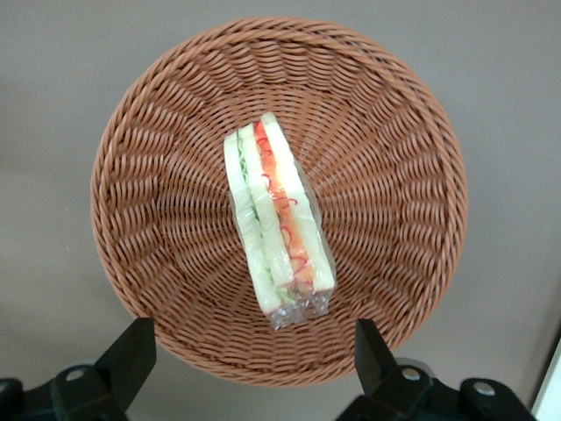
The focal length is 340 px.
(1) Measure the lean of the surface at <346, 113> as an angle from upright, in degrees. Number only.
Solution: 81
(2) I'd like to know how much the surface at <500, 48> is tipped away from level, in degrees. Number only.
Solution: 0
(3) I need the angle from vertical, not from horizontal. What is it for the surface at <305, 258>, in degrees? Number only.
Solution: 53
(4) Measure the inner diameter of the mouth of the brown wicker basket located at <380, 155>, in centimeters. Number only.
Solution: 27
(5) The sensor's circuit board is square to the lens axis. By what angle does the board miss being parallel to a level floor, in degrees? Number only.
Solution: 11
